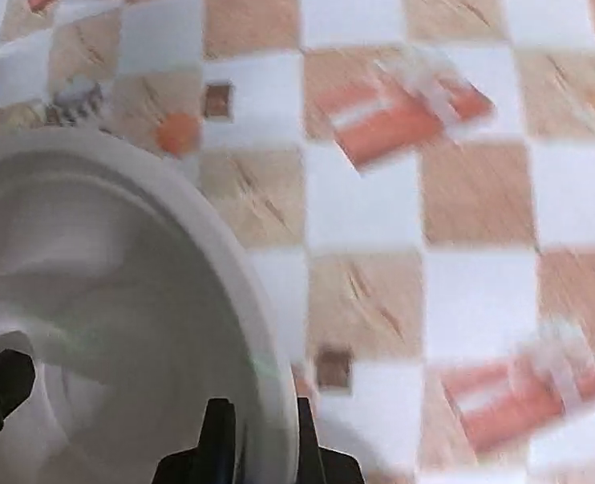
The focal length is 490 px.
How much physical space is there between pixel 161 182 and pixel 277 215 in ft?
0.498

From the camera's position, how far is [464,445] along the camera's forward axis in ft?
0.738

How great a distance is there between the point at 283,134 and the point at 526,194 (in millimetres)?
132

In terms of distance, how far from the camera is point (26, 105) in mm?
302

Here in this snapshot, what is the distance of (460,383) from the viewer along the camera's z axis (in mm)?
230

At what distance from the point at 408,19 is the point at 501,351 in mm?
188

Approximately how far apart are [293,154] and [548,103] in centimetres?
14.6

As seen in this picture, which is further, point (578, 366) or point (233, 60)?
point (233, 60)

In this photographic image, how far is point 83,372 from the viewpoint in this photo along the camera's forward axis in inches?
6.01

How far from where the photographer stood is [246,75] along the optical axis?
274mm

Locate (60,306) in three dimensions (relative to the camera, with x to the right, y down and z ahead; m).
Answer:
(-0.077, 0.020, 0.148)

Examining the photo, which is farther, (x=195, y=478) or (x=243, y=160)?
(x=243, y=160)

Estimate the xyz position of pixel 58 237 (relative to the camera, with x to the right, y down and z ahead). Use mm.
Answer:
(-73, -2, 140)

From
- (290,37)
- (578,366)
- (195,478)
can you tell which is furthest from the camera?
(290,37)

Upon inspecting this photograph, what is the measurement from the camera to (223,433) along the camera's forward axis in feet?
0.327

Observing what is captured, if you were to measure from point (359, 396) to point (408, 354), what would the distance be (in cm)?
3.2

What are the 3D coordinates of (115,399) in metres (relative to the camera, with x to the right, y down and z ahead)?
(-0.061, 0.052, 0.152)

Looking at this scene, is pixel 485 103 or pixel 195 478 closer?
pixel 195 478

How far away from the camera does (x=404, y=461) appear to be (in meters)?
0.229

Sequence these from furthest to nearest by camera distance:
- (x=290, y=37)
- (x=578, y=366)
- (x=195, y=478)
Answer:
(x=290, y=37) > (x=578, y=366) > (x=195, y=478)

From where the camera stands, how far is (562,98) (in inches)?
9.43

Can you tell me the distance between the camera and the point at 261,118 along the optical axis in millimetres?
268

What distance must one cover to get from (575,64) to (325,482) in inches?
10.46
